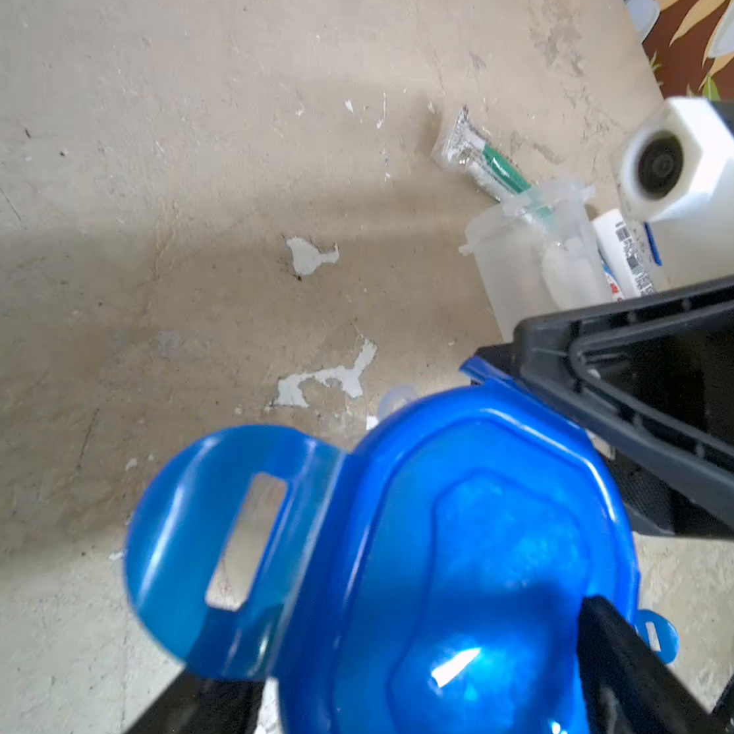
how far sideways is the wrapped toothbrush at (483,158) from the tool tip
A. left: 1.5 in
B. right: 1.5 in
B

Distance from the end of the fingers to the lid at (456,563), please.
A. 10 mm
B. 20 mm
B

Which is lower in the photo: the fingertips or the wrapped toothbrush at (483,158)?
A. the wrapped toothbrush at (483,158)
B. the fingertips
B

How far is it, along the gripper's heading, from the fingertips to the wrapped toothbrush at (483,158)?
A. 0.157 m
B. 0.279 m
B

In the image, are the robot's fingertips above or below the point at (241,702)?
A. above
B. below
A

